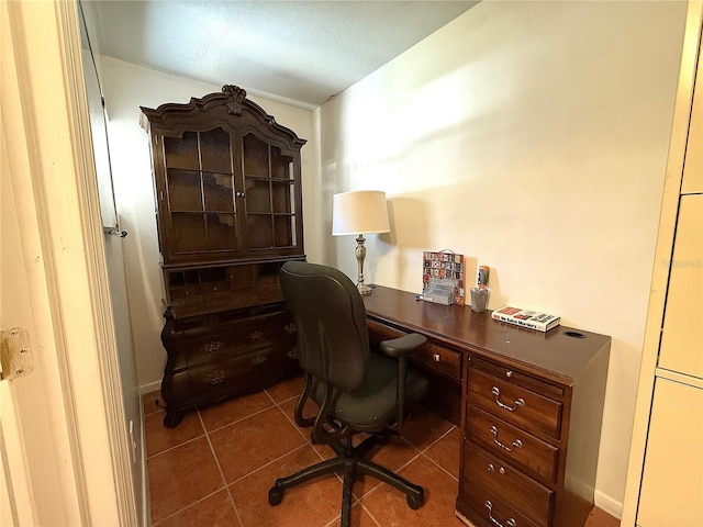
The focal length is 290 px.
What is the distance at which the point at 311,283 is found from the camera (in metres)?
1.07

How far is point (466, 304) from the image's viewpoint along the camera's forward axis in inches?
65.9

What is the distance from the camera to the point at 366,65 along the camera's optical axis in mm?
2027

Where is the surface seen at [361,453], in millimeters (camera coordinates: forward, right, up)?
(1422, 52, -942)

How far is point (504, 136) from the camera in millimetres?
1450

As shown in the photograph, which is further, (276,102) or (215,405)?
(276,102)

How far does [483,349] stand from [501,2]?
65.0 inches

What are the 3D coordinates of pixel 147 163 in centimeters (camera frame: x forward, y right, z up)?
(202, -143, 71)

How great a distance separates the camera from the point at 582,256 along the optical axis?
1246 mm

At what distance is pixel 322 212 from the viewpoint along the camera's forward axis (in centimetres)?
284

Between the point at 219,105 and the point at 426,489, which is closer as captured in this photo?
the point at 426,489

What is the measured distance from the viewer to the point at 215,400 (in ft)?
6.33

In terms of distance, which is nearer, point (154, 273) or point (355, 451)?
point (355, 451)

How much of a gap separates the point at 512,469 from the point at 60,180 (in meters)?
1.49

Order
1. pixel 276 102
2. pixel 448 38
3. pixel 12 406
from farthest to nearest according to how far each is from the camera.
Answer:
pixel 276 102 > pixel 448 38 > pixel 12 406

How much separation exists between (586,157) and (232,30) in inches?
76.7

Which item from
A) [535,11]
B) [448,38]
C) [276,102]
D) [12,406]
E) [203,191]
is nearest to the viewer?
[12,406]

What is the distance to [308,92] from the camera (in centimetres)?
242

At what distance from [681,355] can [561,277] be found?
64 cm

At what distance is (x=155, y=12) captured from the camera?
60.1 inches

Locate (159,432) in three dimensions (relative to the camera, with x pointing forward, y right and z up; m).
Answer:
(1.76, -1.17, -1.03)

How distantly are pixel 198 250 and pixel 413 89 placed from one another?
1.78 metres

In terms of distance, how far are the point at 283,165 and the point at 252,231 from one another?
23.8 inches
